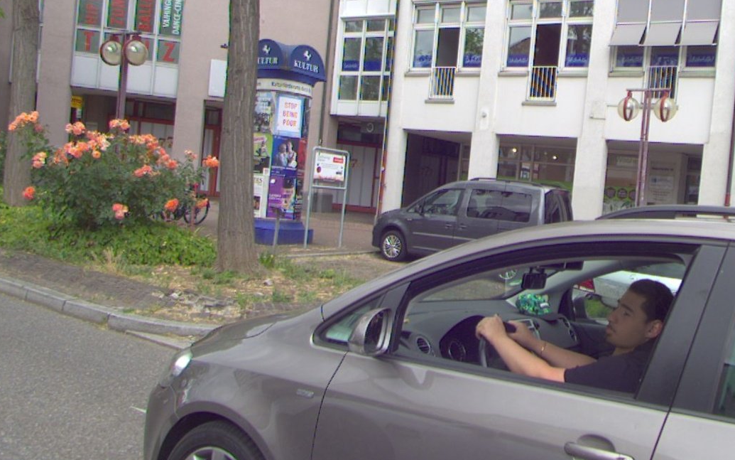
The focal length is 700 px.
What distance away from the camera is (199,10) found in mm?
24502

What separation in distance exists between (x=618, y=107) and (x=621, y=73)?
0.82 metres

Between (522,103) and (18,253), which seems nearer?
(18,253)

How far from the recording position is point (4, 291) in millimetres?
8228

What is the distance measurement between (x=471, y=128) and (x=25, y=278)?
44.0ft

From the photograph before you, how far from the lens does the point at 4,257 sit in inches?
362

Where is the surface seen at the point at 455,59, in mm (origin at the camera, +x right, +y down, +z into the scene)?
(3007, -5561, 23506)

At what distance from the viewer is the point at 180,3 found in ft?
81.0

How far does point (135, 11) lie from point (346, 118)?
24.6 feet

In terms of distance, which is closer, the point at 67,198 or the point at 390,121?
the point at 67,198

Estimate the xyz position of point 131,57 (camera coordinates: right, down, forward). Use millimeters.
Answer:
(-4862, -3506, 15854)

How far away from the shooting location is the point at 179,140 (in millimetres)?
24755

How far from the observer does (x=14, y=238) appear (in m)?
9.94

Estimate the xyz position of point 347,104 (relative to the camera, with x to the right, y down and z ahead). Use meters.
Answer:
(-0.59, -4.11, 24.20)

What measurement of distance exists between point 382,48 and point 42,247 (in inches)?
721

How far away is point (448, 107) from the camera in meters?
20.3

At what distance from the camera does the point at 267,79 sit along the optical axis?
15.3m

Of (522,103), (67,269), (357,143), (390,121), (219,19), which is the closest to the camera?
(67,269)

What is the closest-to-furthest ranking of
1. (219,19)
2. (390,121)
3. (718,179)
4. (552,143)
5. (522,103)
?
(718,179) < (522,103) < (552,143) < (390,121) < (219,19)

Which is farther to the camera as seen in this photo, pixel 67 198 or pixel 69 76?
pixel 69 76

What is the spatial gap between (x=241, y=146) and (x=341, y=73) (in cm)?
1582

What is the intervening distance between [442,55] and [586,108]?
6.86 m

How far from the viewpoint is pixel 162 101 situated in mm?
26952
